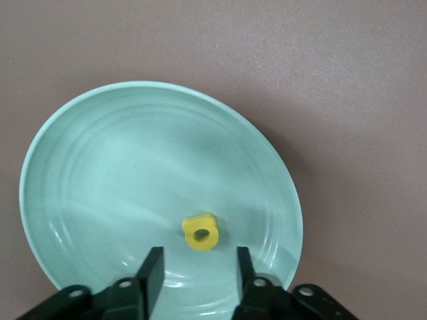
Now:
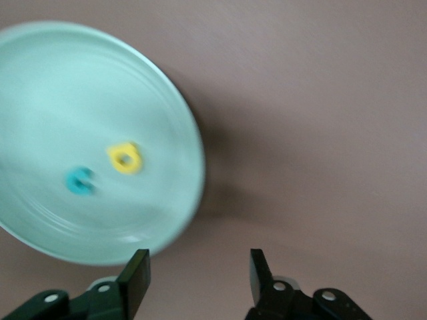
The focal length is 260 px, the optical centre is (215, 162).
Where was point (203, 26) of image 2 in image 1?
[313, 83]
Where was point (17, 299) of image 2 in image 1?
out of view
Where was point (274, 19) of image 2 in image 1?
[406, 77]
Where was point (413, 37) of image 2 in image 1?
out of view
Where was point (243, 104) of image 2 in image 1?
[351, 174]
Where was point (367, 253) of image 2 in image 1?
out of view
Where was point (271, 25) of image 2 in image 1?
[402, 84]
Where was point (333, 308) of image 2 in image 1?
on the gripper
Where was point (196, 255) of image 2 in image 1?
out of view
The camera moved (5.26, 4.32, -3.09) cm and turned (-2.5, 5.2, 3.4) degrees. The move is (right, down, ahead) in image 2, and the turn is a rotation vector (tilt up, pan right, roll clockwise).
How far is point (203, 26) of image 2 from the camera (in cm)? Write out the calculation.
In image 1: (313, 83)
Lens distortion: small
With the camera's turn undone = (313, 83) rotated by (2.5, -5.2, -3.4) degrees = (283, 68)
Shift in x = 283 - 203 = 80 px
Pixels from centre = 283 - 215 = 68 px
Depth = (focal length × move right - pixels from centre × move ahead) / shift = (260 × 5.26 - 68 × (-3.09)) / 80 = (1367.6 - (-210.12)) / 80 = 1577.72 / 80 = 19.7 cm
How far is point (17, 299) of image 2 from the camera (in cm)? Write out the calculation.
In image 1: out of view, so can't triangulate
Estimated depth ≈ 28.6 cm
